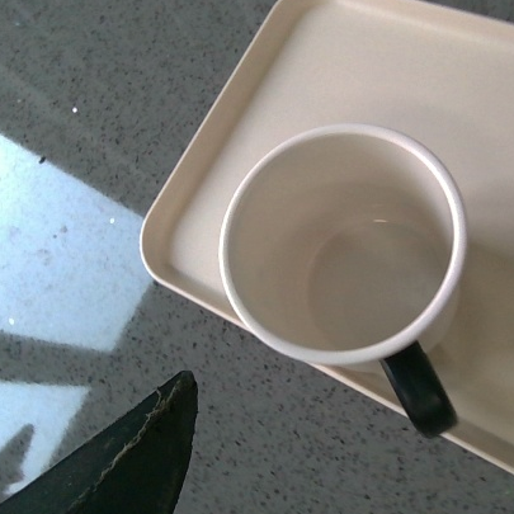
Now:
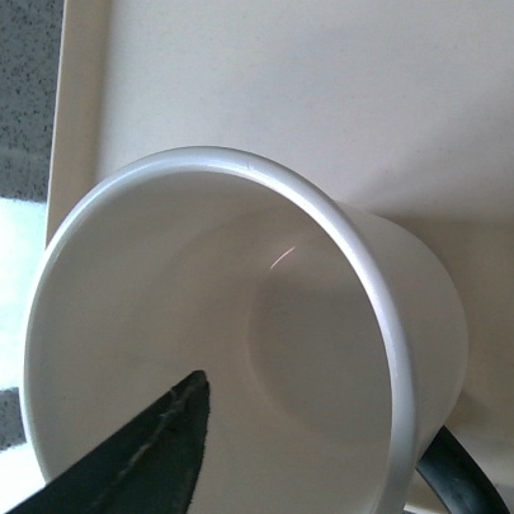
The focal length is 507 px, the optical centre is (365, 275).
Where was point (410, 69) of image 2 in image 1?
[471, 148]
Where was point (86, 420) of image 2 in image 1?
[246, 253]
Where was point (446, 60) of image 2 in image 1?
[493, 151]
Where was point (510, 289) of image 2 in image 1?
[488, 293]
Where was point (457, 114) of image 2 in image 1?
[490, 184]
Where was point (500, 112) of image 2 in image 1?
out of view
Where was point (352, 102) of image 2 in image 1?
[429, 153]
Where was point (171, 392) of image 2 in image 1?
on the gripper
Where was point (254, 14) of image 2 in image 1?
[385, 80]
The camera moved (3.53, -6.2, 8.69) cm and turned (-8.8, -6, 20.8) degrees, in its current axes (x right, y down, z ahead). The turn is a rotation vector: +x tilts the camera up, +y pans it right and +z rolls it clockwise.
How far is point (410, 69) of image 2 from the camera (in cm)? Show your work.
In image 1: (471, 148)
Lens distortion: small
Corrected for the turn = (471, 148) rotated by (8.8, 6, -20.8) degrees = (463, 16)
Shift in x = 463 - 410 = 53 px
Pixels from centre = 463 - 365 = 98 px
Depth = (focal length * move right - pixels from centre * move ahead) / shift = (507 * 3.53 - 98 * 8.69) / 53 = (1789.71 - 851.62) / 53 = 938.09 / 53 = 17.7 cm
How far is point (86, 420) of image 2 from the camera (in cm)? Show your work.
In image 1: (246, 253)
Lens distortion: small
Corrected for the turn = (246, 253) rotated by (8.8, 6, -20.8) degrees = (285, 211)
Shift in y = 211 - 420 = -209 px
Pixels from centre = 211 - 275 = -64 px
Depth = (focal length * move down - pixels from centre * move ahead) / shift = (507 * (-6.2) - (-64) * 8.69) / (-209) = (-3143.4 - (-556.16)) / (-209) = -2587.24 / (-209) = 12.4 cm
